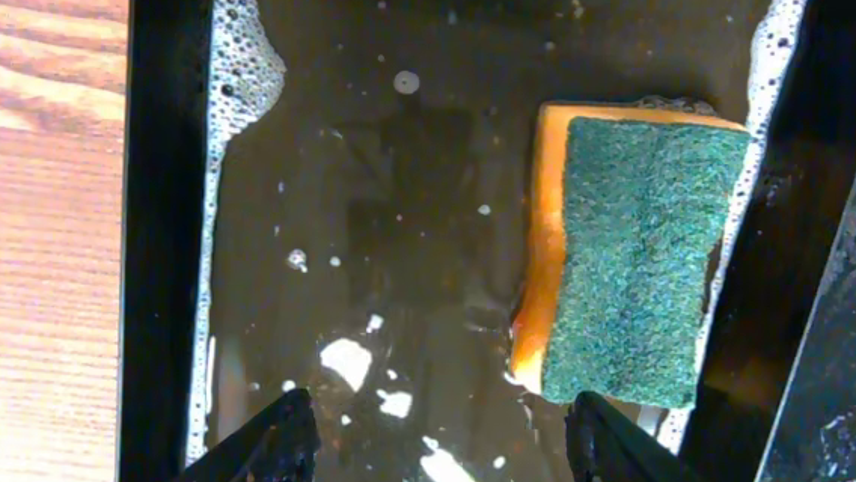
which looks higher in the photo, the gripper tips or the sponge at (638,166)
the sponge at (638,166)

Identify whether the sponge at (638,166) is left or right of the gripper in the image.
right

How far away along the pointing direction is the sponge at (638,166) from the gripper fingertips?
0.06m

